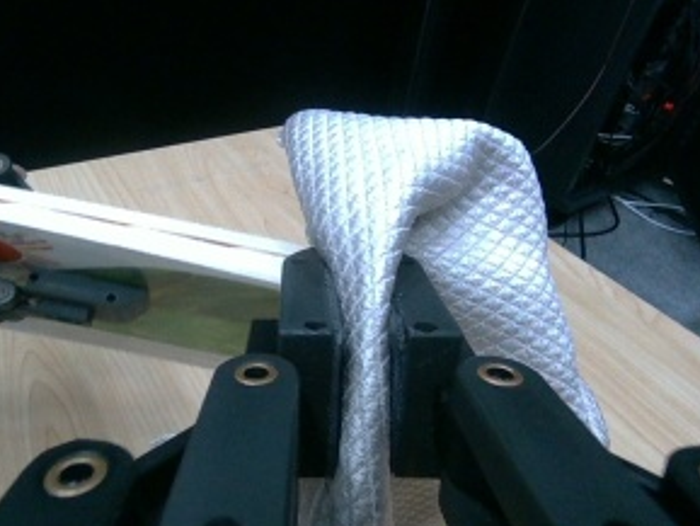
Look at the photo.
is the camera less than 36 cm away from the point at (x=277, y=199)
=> no
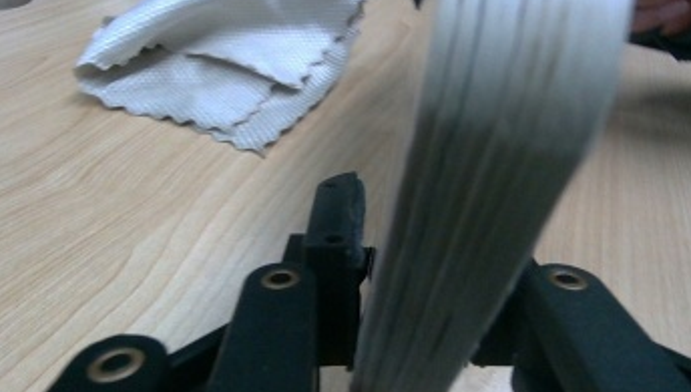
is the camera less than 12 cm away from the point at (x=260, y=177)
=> no
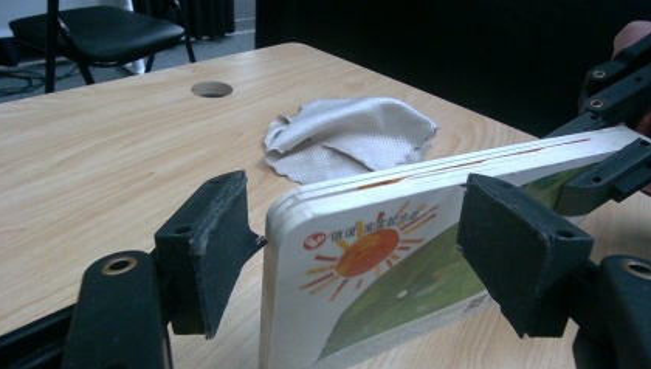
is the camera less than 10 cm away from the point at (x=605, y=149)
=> no
